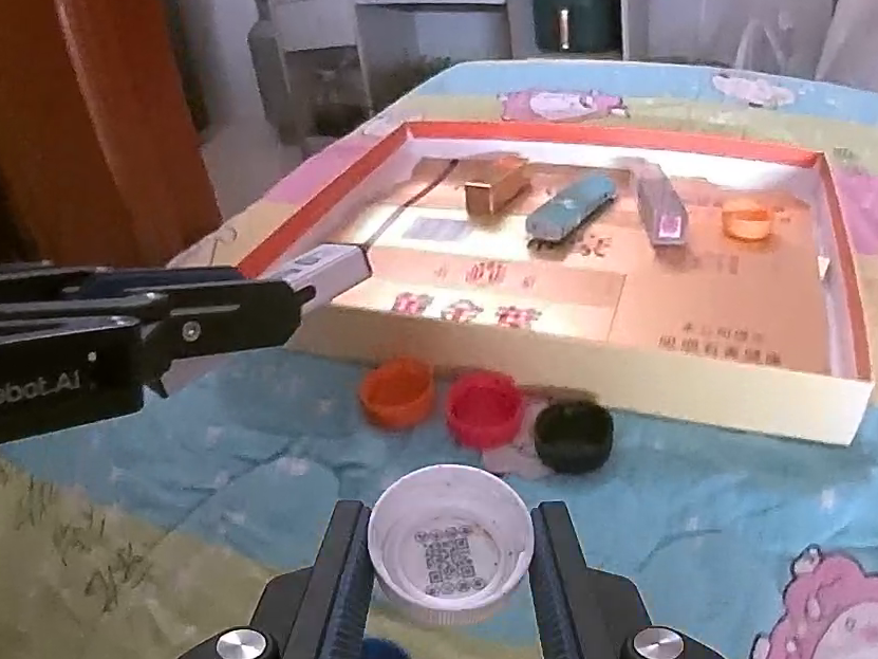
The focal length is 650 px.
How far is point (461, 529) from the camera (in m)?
0.116
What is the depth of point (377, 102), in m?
2.037
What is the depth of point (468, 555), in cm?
11.4
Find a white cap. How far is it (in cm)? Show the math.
Location: (447, 531)
Endpoints: (451, 464), (451, 625)
Apparent span = 625 − 464 = 161 px
True span ≈ 3.0 cm
Distance = focal length × true span / apparent span = 650 × 3.0 / 161 = 12.1 cm
